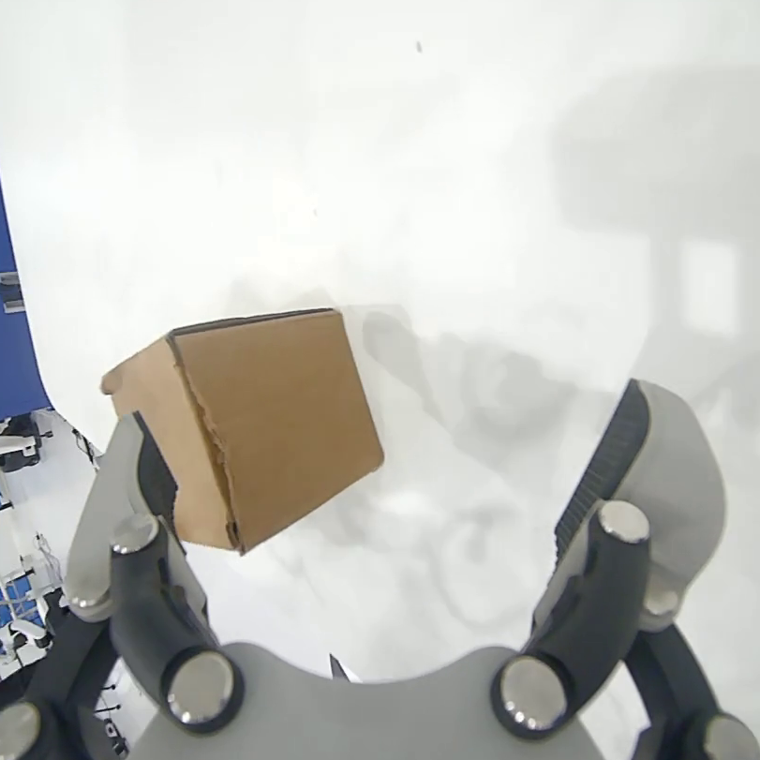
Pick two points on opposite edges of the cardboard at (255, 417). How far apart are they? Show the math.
Real span ≈ 8.4 cm
Edge pixels: (206, 323), (306, 514)
Span in pixels = √((306 - 206)² + (514 - 323)²) = 216 px
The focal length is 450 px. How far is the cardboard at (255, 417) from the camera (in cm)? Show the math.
Distance from the camera = focal length × real span / span in pixels = 450 × 8.4 / 216 = 17.5 cm
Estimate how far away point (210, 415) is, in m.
0.157
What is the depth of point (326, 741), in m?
0.052
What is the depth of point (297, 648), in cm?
32.1
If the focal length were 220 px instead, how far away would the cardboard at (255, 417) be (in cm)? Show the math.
Distance from the camera = focal length × real span / span in pixels = 220 × 8.4 / 216 = 8.6 cm
